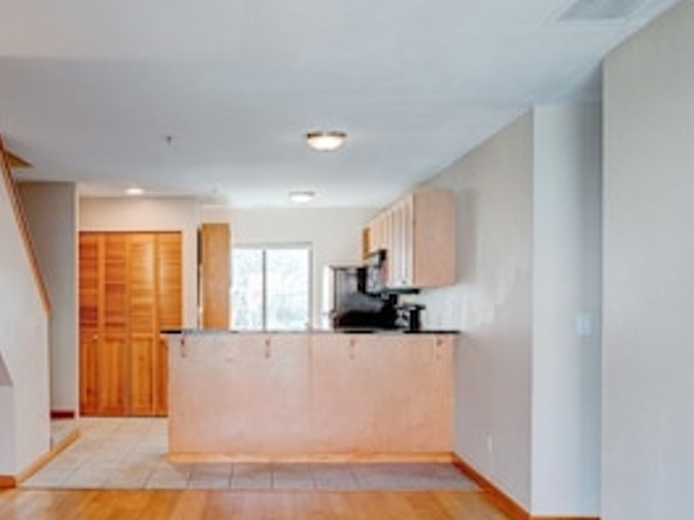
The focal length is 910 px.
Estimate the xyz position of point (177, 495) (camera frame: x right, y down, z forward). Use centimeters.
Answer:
(-118, 164, 611)

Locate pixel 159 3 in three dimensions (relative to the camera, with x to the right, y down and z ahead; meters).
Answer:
(-0.72, -0.95, 3.45)

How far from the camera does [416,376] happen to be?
768 centimetres

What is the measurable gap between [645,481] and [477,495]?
2.64 metres

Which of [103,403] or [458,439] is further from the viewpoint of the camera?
[103,403]

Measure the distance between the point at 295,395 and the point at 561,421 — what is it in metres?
2.60

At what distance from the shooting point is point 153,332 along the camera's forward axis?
9.86m

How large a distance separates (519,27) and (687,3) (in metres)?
0.61

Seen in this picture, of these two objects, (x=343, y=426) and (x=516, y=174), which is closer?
(x=516, y=174)

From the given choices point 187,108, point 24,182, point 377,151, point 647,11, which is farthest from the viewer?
point 24,182

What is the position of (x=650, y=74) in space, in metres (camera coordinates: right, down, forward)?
(1.18, -0.72, 4.06)

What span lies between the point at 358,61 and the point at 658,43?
4.06 ft

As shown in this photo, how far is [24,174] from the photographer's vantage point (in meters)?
7.90

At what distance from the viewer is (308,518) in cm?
558

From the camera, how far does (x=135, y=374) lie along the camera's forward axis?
9.80 meters

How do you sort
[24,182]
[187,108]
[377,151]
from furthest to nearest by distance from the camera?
1. [24,182]
2. [377,151]
3. [187,108]

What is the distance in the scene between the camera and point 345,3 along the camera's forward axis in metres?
3.58

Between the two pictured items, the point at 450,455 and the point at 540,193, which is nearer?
the point at 540,193

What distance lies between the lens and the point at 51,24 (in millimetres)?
3617

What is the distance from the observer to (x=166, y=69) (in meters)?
4.38

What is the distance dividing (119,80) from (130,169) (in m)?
3.12

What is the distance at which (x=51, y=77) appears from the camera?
14.6 ft

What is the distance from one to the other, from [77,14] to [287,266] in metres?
8.03
